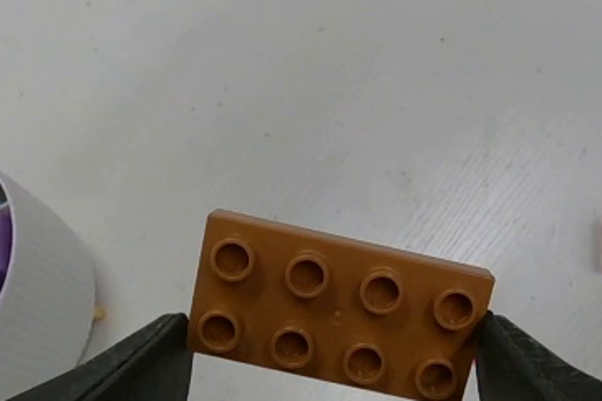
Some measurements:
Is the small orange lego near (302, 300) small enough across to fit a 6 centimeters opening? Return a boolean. true
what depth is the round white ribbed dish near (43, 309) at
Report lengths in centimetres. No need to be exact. 32 centimeters
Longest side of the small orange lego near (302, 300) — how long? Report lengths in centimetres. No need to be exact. 6 centimeters
